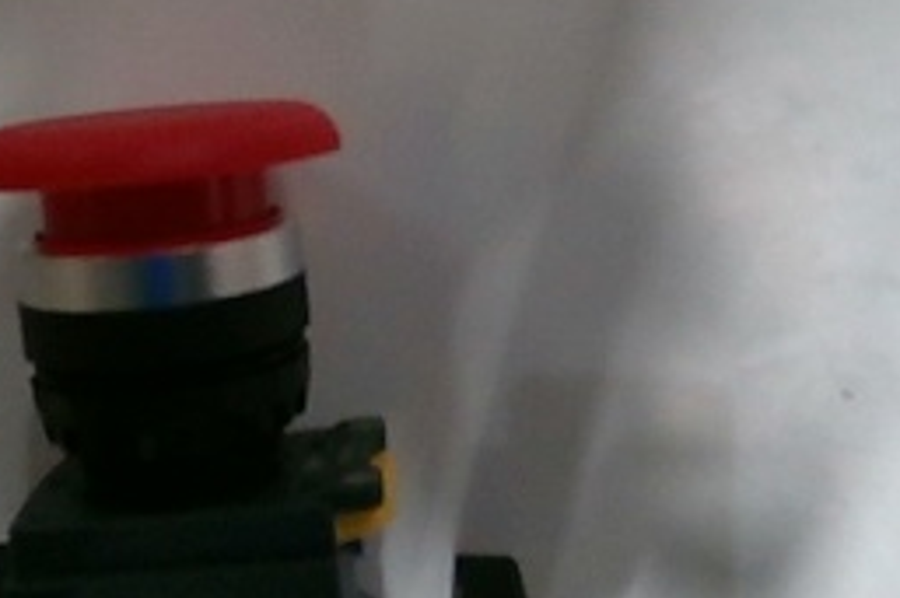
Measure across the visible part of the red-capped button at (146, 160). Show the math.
Real size: about 1.4 cm
Opposite edges: (142, 108), (155, 251)
Size in pixels = sqrt((155 - 142)^2 + (251 - 108)^2) = 144 px
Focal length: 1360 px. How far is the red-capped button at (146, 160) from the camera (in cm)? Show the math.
Depth = focal length * real size / size in pixels = 1360 * 1.4 / 144 = 13.2 cm
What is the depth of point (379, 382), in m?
0.161
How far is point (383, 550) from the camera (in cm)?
16.1
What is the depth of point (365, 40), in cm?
16.1
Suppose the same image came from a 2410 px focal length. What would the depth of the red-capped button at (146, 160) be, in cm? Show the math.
Depth = focal length * real size / size in pixels = 2410 * 1.4 / 144 = 23.4 cm
